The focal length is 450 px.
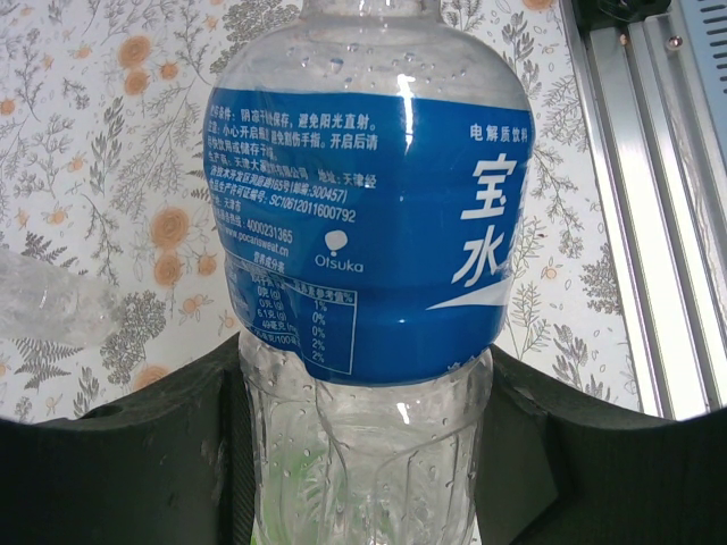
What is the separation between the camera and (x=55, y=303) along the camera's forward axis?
0.334 meters

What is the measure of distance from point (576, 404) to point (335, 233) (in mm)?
52

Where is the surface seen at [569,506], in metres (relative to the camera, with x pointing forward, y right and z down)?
(0.062, 0.029, 0.033)

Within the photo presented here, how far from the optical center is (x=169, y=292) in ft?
1.311

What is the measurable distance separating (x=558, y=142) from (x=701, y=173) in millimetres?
105

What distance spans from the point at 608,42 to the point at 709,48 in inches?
2.88

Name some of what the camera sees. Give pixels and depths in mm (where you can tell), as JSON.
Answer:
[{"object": "blue label", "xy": [364, 239], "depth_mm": 64}, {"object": "clear plain bottle", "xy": [46, 310]}]

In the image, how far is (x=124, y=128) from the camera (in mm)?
454

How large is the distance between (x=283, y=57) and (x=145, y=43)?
1.679 ft

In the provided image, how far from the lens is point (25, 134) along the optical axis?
0.481m

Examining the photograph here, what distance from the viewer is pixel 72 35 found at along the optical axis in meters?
0.503

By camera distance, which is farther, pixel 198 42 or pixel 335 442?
pixel 198 42

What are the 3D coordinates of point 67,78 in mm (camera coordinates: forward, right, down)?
(488, -324, -216)

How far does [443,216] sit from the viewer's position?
0.210 feet

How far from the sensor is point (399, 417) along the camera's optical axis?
7.9 centimetres

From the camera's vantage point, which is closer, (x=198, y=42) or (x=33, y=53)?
(x=198, y=42)

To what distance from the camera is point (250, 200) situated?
70mm

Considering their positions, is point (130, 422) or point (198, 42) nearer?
point (130, 422)
